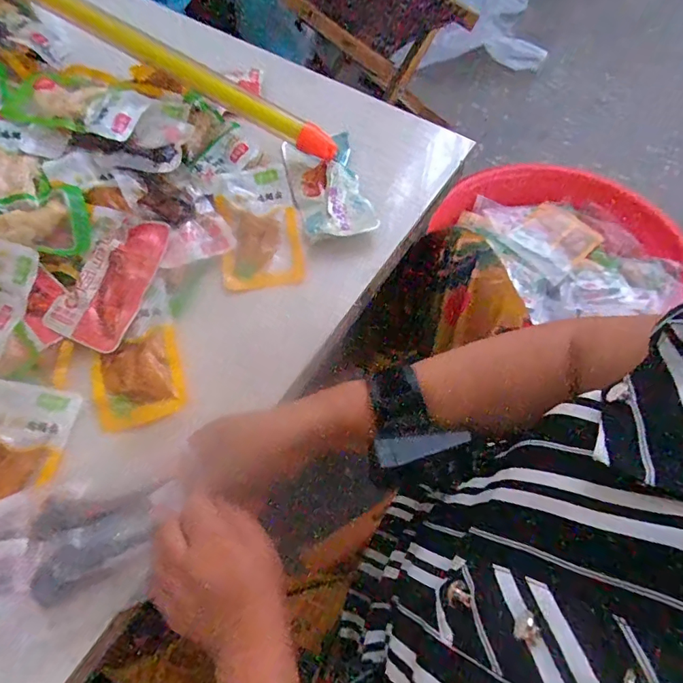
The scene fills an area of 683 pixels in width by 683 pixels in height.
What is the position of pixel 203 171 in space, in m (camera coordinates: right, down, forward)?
(-0.152, -0.187, 0.498)

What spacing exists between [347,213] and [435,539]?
331mm

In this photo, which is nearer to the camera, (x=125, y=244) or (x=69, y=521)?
(x=69, y=521)

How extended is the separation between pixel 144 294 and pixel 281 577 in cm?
28.8

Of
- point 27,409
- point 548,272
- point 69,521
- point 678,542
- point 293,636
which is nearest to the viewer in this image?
point 678,542

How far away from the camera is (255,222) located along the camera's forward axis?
19.08 inches

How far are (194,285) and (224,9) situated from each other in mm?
1003

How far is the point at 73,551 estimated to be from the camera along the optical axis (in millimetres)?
336

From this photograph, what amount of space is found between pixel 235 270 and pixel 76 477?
0.233 m

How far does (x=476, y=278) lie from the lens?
52.6cm

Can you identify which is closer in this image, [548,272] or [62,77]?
[62,77]

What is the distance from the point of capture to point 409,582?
27.7 cm

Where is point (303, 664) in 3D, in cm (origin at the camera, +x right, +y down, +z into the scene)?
(-2.3, 19.3, 27.1)

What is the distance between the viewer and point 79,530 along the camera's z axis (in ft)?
1.131

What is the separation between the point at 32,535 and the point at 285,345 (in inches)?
9.77

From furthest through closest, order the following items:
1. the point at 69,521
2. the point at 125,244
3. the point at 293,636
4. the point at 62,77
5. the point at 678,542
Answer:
the point at 62,77 > the point at 125,244 > the point at 69,521 > the point at 293,636 > the point at 678,542

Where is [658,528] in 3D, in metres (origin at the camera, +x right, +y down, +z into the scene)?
(0.116, 0.069, 0.166)

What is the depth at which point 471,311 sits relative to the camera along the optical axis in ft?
1.655

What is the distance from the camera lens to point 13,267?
1.367 ft

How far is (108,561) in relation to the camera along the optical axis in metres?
0.333

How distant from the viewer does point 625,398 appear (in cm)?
21.2

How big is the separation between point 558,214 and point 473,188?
177mm

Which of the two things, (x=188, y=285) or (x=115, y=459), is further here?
(x=188, y=285)
